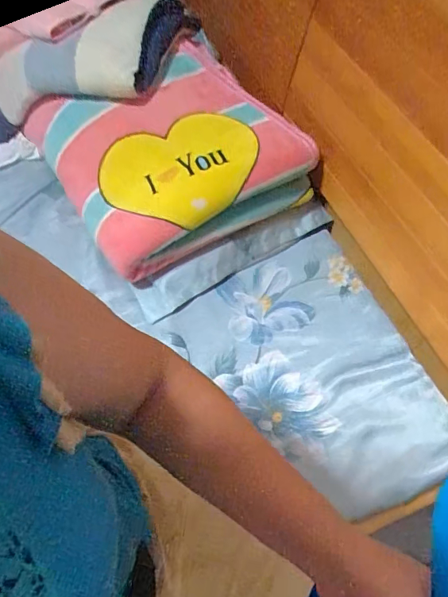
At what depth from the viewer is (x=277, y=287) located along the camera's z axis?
83.0cm

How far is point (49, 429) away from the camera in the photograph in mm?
240

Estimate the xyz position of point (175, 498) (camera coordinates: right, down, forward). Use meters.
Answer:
(-0.053, 0.218, 0.484)

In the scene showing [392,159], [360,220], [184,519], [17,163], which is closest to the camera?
[184,519]

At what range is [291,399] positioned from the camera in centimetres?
70.6

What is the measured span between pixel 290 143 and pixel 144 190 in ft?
0.93

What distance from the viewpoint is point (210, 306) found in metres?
0.79

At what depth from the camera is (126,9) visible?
0.74 m

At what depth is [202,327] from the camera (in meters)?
0.77

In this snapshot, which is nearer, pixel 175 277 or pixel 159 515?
pixel 159 515

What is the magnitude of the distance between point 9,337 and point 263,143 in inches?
29.06

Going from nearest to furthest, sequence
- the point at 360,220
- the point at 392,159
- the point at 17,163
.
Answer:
1. the point at 392,159
2. the point at 360,220
3. the point at 17,163

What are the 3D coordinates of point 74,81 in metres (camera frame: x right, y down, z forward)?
(-0.283, -0.411, 0.842)

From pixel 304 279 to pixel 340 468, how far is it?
0.34 meters

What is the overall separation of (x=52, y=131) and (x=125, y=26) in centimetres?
25.8

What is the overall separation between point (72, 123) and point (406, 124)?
612 millimetres

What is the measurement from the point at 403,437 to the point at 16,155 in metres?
0.94

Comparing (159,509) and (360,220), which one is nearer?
(159,509)

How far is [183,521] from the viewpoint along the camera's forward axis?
0.48 m

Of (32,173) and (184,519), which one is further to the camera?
(32,173)

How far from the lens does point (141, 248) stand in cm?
74.2

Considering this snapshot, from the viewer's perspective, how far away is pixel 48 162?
0.94m

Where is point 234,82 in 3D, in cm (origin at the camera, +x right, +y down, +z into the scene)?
(2.2, -43.9, 90.5)
